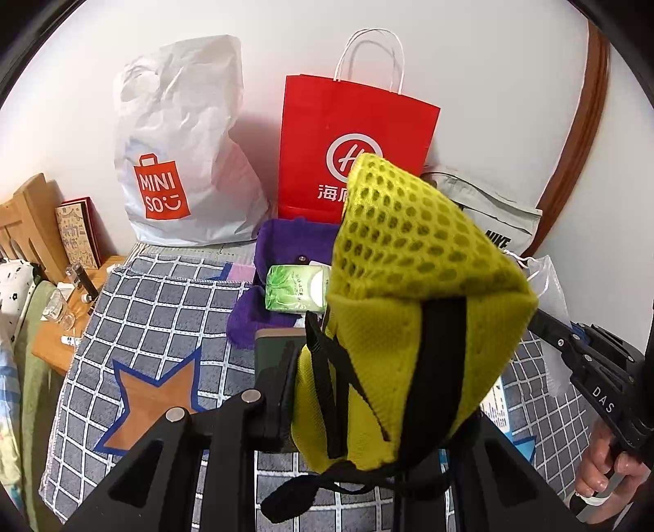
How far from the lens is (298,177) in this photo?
1.224ft

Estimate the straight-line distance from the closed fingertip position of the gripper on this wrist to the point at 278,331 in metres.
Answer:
0.125

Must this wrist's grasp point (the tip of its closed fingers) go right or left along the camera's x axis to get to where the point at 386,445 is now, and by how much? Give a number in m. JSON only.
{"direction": "right", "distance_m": 0.020}

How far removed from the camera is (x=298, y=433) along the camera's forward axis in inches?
3.56

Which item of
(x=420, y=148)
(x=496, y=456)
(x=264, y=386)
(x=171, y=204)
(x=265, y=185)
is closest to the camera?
(x=496, y=456)

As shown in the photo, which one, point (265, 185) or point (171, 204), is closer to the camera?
point (171, 204)

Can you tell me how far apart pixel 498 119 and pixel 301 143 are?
450 millimetres

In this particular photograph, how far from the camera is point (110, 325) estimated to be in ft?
0.852

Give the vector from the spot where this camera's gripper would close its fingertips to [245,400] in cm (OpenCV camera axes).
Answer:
(-2.6, 0.4, -5.4)

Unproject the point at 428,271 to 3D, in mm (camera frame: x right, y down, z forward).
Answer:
(24, -3, 54)

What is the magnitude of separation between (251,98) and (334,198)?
0.248 meters

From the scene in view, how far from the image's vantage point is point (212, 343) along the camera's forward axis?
281 millimetres

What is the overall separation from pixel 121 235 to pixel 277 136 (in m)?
0.522

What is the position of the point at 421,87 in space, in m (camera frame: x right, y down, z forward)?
(0.184, -0.371, 0.338)

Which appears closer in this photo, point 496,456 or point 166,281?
point 496,456

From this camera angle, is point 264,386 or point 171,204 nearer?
point 264,386

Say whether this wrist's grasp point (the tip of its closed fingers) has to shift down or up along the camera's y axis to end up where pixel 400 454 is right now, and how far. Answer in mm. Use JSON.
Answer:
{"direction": "down", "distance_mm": 17}

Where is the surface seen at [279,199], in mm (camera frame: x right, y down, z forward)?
(-75, -146, 408)

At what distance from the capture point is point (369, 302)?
0.061 m

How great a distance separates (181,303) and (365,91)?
390 millimetres

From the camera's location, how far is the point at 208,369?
0.257 metres

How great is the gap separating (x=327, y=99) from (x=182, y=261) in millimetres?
325

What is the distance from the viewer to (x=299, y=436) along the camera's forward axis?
9.0 cm

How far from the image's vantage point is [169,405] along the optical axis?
0.219 m

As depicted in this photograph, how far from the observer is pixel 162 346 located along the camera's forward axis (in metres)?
0.267

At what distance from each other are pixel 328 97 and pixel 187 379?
40.1 centimetres

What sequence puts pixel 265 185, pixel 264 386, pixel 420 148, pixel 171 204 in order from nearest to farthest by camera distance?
pixel 264 386, pixel 171 204, pixel 420 148, pixel 265 185
